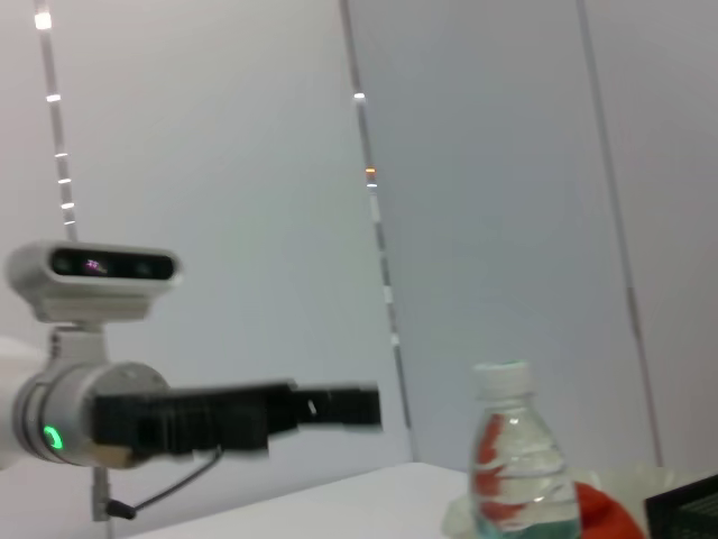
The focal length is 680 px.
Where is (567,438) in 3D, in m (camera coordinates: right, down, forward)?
(0.209, 0.174, 0.712)

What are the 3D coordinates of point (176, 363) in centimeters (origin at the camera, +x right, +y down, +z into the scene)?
(-22.9, 11.1, 82.2)

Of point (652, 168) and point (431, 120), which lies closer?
point (652, 168)

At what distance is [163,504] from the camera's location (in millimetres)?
803

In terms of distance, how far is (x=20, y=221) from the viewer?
0.763 meters

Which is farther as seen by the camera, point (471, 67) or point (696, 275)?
point (471, 67)

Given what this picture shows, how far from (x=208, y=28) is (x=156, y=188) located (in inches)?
8.84

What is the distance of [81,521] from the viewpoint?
0.761 meters

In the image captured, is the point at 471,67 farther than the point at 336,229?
No

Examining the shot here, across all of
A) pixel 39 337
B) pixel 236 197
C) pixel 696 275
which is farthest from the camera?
pixel 236 197

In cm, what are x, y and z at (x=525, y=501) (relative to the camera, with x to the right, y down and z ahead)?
(8.5, 12.3, 36.4)

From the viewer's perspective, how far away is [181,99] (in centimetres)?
85.9

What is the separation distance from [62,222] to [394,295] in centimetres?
43.2

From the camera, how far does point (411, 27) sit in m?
0.853

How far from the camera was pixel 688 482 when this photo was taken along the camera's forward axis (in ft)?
1.777

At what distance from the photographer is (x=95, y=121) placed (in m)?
0.810

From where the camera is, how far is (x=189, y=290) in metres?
0.838

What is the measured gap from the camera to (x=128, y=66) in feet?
2.736

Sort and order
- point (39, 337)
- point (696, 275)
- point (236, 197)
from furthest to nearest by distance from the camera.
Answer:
point (236, 197), point (39, 337), point (696, 275)

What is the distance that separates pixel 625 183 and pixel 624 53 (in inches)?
4.49

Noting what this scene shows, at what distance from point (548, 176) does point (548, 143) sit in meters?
0.034

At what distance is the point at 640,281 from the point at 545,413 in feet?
0.632

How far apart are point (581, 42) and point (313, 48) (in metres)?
0.425
